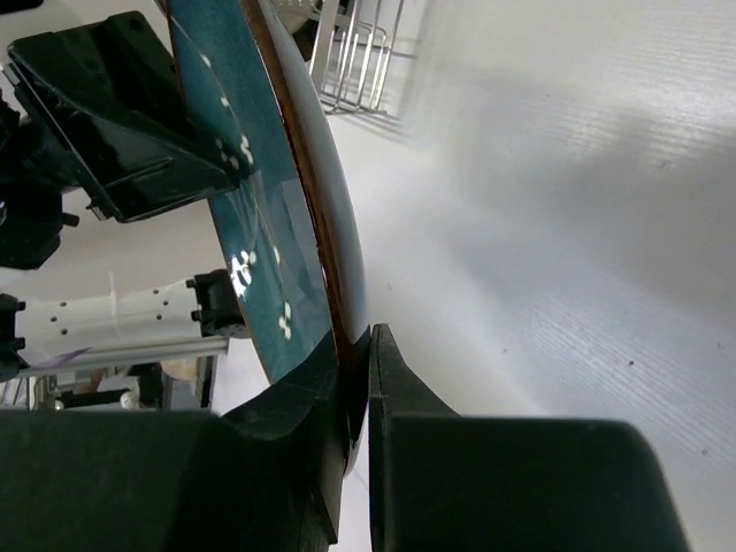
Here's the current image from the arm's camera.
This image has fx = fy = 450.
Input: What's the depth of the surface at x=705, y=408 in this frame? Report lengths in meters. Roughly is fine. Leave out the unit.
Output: 0.25
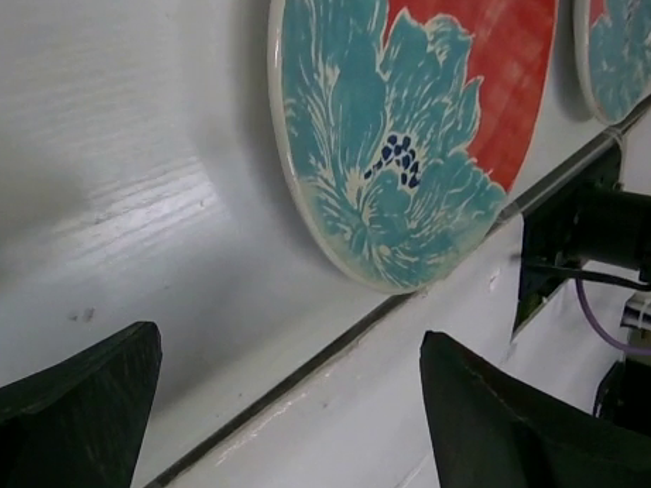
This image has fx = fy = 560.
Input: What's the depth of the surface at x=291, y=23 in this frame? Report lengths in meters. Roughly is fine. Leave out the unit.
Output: 0.19
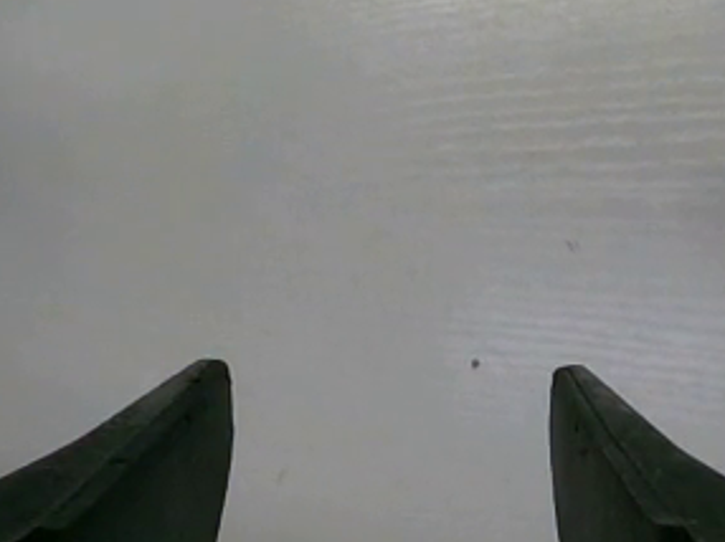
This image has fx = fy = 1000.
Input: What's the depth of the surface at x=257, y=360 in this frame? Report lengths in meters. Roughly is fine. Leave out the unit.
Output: 0.35
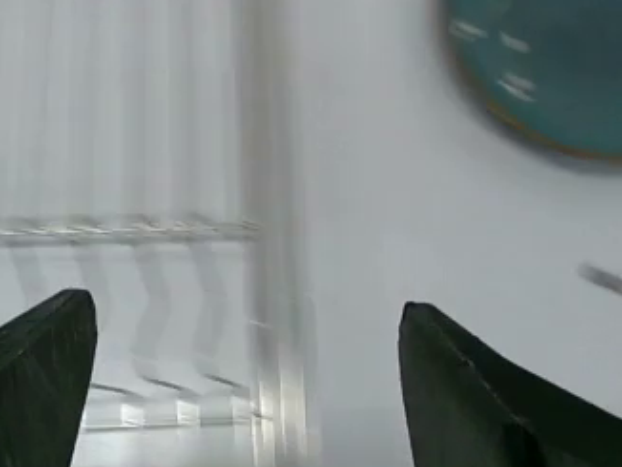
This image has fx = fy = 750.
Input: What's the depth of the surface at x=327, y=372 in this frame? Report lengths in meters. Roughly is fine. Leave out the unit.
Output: 0.43
